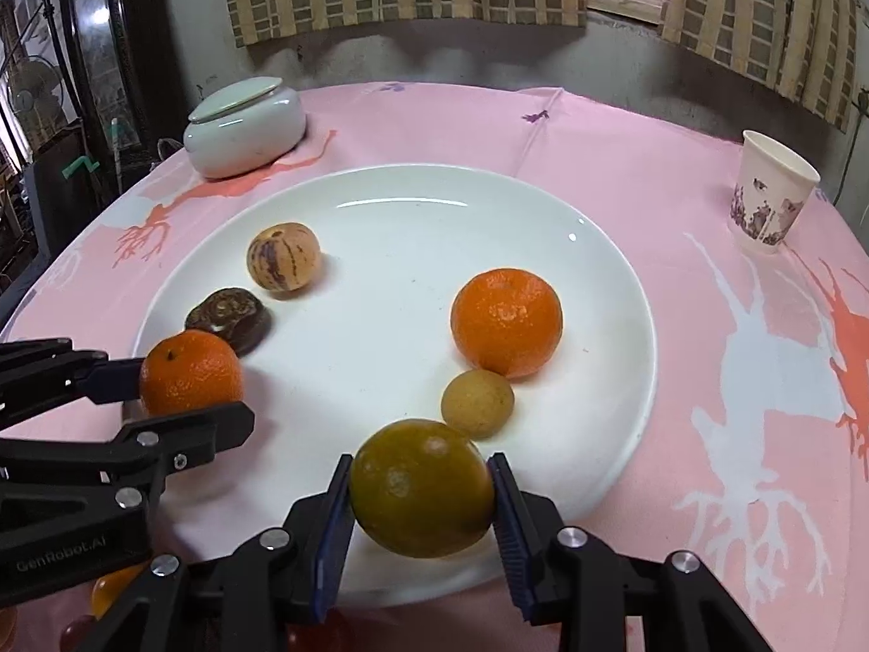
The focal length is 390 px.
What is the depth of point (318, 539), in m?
0.078
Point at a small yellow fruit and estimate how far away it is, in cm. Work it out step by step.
Position in the image: (478, 400)
Endpoints: (447, 386), (507, 418)
Size in pixels = sqrt((507 - 447)^2 + (418 - 386)^2) = 68 px
Real size: about 2.5 cm
Distance from the camera = focal length * real size / size in pixels = 390 * 2.5 / 68 = 14.3 cm
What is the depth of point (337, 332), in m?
0.193
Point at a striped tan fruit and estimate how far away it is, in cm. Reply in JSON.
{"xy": [284, 254], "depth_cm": 18.4}
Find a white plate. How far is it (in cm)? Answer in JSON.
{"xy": [358, 354], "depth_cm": 18.4}
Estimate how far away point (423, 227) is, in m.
0.231
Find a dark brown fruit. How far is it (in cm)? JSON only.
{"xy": [231, 314], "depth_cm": 17.6}
